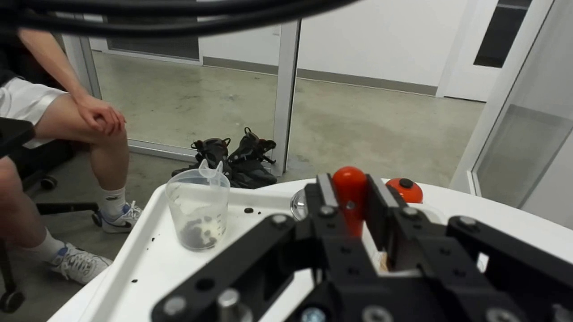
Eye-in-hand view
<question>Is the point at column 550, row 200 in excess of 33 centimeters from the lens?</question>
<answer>yep</answer>
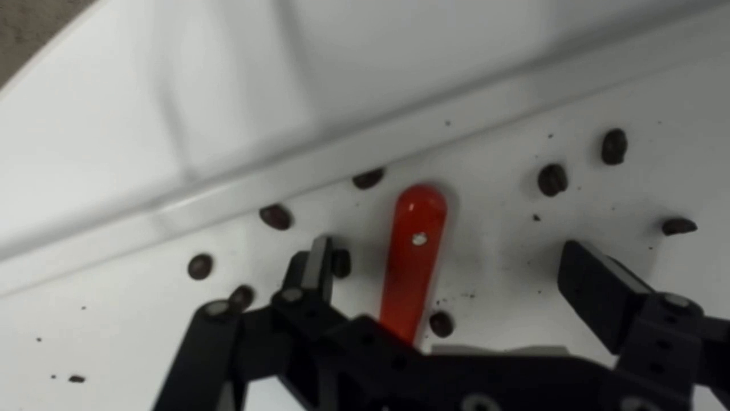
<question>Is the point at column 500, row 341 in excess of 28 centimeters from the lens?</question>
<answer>nope</answer>
